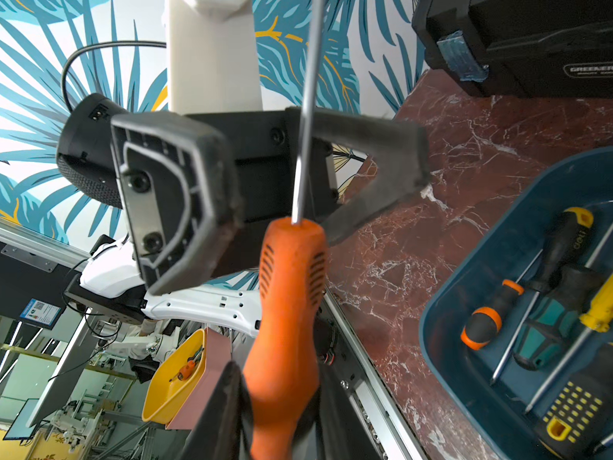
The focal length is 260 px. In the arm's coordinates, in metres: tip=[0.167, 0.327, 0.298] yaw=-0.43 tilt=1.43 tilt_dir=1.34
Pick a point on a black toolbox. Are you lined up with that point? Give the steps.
Black toolbox: pixel (513, 47)
Spot straight below the gripper: (285, 377)
Gap right in the picture ≈ 0.196 m
Gap up in the picture ≈ 0.303 m
Picture right, in the arm's axes = (cos(yaw), sin(yaw)) = (cos(-0.43), sin(-0.43)) = (0.909, -0.417)
Picture up, in the arm's axes = (-sin(yaw), cos(yaw)) = (0.417, 0.909)
Move = gap right × picture right + gap up × picture up = 0.196 × (0.909, -0.417) + 0.303 × (0.417, 0.909) = (0.305, 0.194) m
Target = tip + move = (0.167, 0.327) + (0.305, 0.194) = (0.472, 0.521) m
Length of the move = √(0.305² + 0.194²) = 0.361 m
Lined up (within 0.02 m)? 0.361 ≥ 0.02, so no
